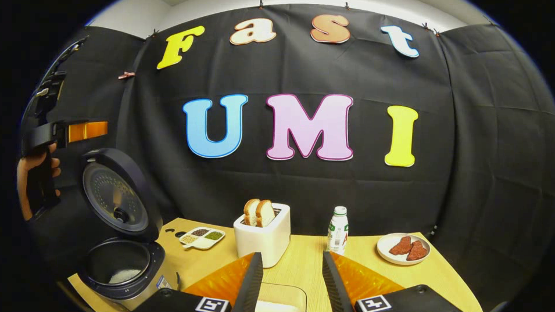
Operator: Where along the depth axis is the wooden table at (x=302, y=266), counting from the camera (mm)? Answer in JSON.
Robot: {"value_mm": 478}
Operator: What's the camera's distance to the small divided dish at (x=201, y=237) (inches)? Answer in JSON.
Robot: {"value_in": 24}
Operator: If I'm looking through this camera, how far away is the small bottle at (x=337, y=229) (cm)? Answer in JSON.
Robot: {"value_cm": 49}
